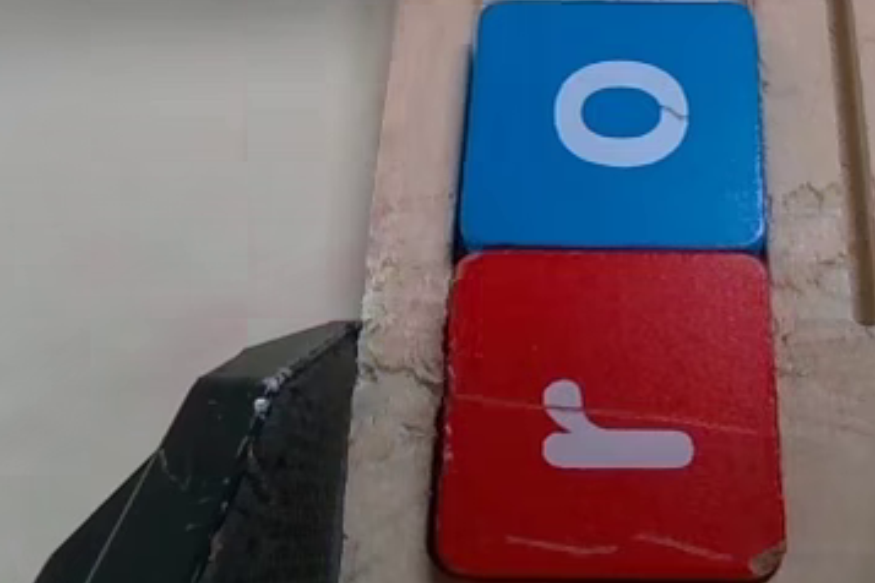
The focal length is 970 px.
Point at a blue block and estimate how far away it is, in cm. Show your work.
Location: (613, 109)
Edge pixels: (469, 124), (761, 124)
Size in pixels = 761 − 469 = 292 px
Real size ≈ 3.1 cm
Depth = focal length × real size / size in pixels = 970 × 3.1 / 292 = 10.3 cm
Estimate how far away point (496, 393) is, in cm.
9.2
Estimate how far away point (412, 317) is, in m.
0.101
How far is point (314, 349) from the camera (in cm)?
9.1
